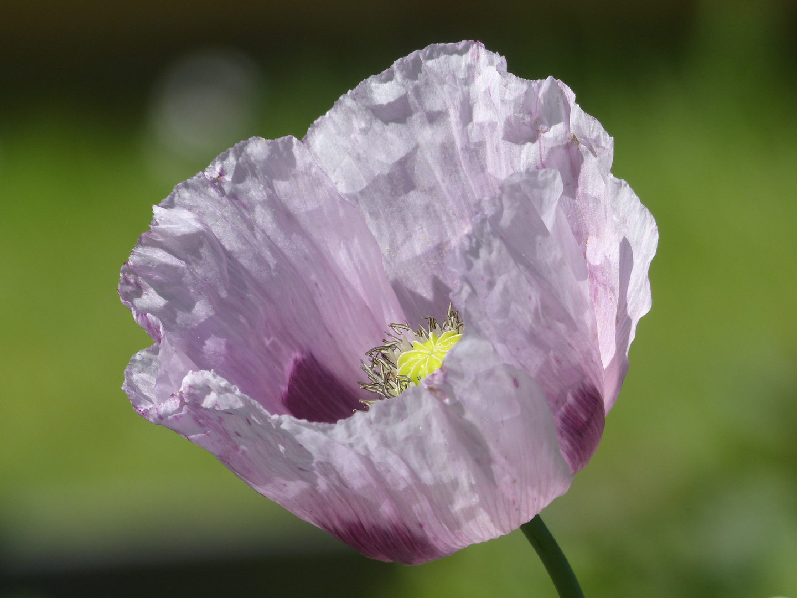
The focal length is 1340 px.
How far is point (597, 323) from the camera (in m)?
0.21
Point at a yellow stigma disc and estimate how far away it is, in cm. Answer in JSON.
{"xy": [427, 355], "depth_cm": 23.3}
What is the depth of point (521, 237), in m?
0.19
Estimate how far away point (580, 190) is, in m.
0.21
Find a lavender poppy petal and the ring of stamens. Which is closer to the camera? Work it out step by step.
Lavender poppy petal: pixel (391, 456), depth ≈ 18.7 cm
Ring of stamens: pixel (408, 355), depth ≈ 23.7 cm
Compare the depths: 18.7 < 23.7
Closer: lavender poppy petal
